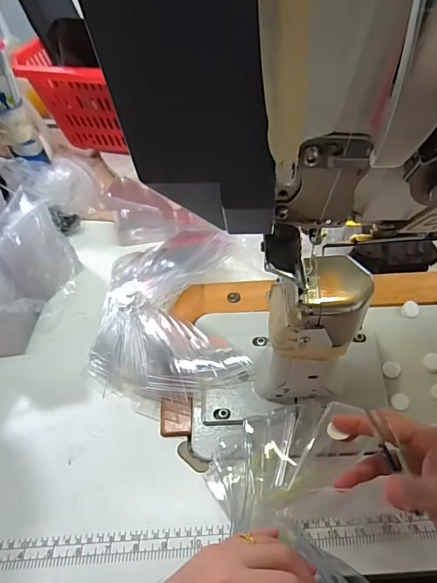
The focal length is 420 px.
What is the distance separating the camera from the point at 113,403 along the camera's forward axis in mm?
463

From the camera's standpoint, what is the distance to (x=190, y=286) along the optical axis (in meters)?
0.531

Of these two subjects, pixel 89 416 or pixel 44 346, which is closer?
pixel 89 416

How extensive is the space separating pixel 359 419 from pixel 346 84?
0.236 meters

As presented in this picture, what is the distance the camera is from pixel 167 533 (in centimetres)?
36.0

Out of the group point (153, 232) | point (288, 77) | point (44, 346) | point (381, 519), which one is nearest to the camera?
point (288, 77)

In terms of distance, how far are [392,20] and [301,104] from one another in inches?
1.40

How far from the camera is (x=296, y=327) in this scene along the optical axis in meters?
0.310

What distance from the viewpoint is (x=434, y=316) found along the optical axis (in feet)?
1.548

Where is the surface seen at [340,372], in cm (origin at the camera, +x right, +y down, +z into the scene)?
(13.4, 9.1, 43.3)

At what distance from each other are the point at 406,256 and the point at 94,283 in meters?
0.408

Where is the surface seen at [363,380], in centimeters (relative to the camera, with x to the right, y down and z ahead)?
(16.0, 10.0, 42.7)

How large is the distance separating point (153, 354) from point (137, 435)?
0.087 m

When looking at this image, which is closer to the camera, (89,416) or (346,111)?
(346,111)

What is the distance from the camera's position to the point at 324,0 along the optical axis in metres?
0.137

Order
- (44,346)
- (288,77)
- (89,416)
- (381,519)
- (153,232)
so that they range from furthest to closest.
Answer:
(153,232) > (44,346) > (89,416) > (381,519) > (288,77)

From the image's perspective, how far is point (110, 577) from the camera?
342 mm

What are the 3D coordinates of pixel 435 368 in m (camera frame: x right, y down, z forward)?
(0.243, 0.087, 0.428)

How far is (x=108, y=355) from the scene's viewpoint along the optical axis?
48.0cm

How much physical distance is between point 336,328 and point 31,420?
1.140 feet

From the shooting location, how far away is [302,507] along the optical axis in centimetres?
35.7

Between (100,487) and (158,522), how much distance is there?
70mm

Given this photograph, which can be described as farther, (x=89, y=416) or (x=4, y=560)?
(x=89, y=416)
